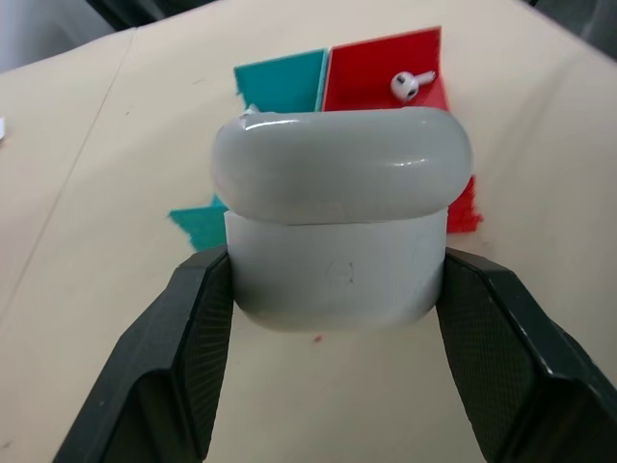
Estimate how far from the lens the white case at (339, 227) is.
Approximately 3.1 inches.
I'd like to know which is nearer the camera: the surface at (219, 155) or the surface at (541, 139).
The surface at (219, 155).
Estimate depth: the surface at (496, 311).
Approximately 2.6 inches.
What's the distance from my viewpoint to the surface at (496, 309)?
Approximately 2.6 inches.
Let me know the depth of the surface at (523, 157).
Approximately 8.7 inches.
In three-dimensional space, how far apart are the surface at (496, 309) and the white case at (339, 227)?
Approximately 1.3 inches.
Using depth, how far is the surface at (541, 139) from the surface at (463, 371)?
Approximately 8.0 inches.
